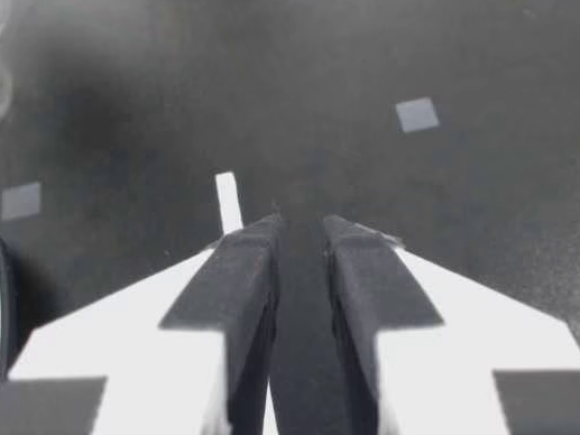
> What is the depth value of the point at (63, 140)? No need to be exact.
around 38cm
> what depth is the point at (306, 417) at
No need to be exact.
around 30cm
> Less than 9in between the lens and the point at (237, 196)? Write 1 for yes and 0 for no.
0
